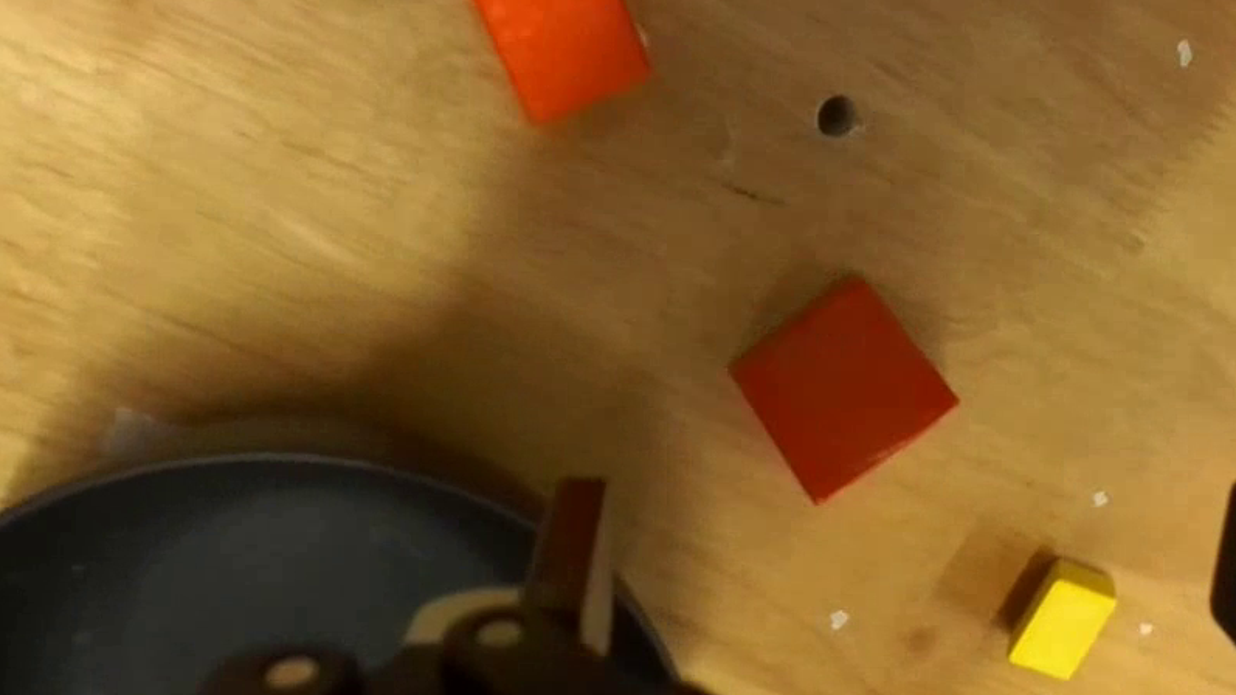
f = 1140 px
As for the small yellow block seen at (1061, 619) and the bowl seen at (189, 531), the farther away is the small yellow block.
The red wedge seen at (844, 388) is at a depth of 0.264 meters.
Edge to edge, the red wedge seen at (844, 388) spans 0.040 meters.
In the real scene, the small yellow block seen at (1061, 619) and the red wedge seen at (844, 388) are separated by 0.102 meters, point to point.
